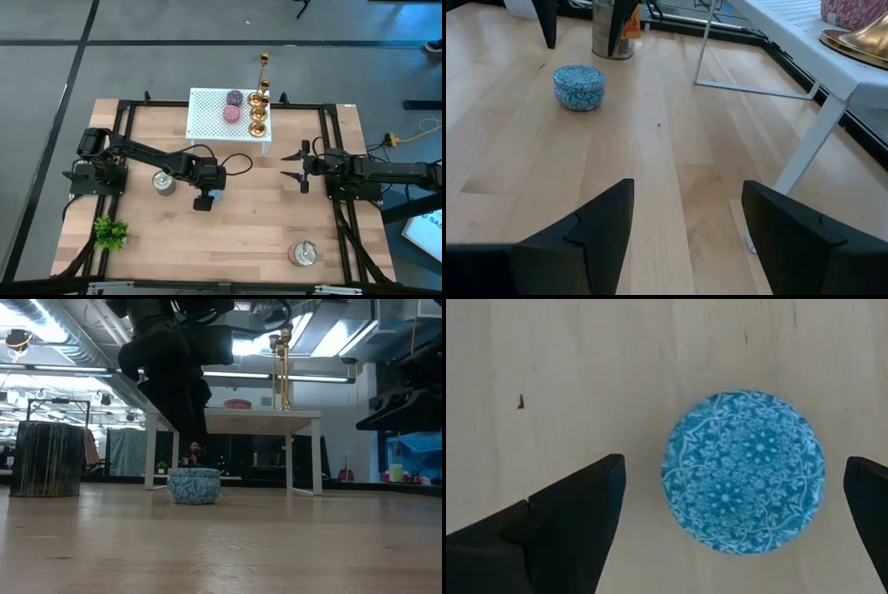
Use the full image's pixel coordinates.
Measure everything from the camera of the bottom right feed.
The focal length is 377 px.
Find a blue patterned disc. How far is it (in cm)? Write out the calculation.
Pixel: (743, 470)
Opposite edges: (662, 472), (824, 472)
Apparent size = 824 − 662 = 162 px
Real size ≈ 6.1 cm
Depth = focal length × real size ÷ apparent size = 377 × 6.1 ÷ 162 = 14.2 cm
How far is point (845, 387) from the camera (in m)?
0.18
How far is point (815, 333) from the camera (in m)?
0.18
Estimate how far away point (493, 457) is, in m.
0.19
